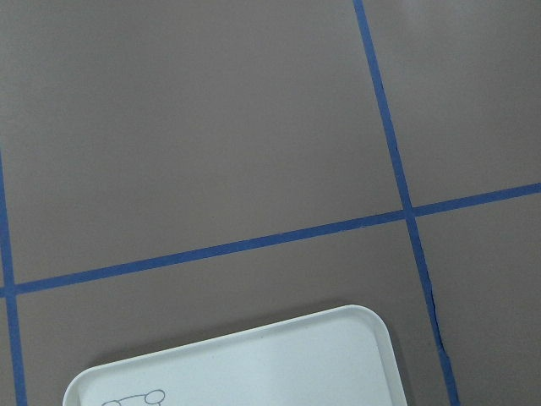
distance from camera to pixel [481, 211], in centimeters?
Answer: 40.1
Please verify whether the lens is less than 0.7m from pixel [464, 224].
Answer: Yes.
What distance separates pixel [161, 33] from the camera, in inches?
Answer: 16.6
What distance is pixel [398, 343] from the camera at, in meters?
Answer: 0.381
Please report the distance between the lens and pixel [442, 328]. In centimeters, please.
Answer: 38.4
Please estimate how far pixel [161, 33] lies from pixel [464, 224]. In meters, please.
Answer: 0.375
